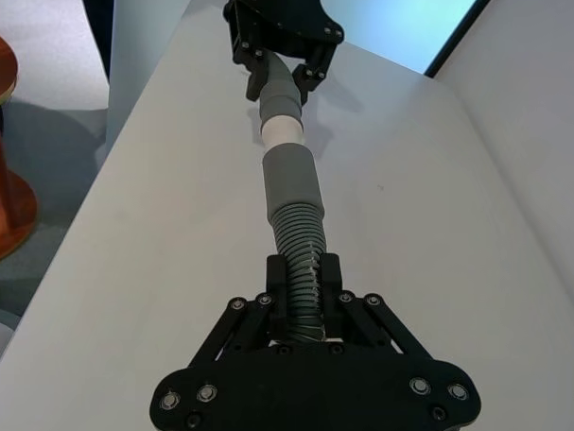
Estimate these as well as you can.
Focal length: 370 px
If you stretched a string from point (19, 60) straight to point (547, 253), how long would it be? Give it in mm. 1950
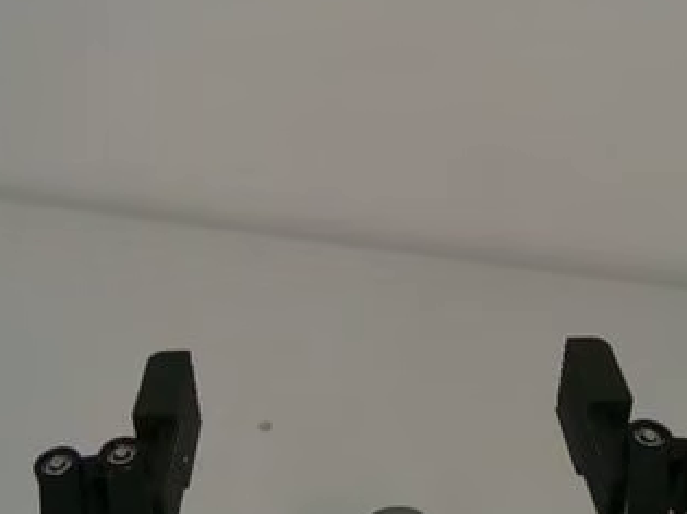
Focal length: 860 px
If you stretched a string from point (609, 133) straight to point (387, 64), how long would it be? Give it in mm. 114
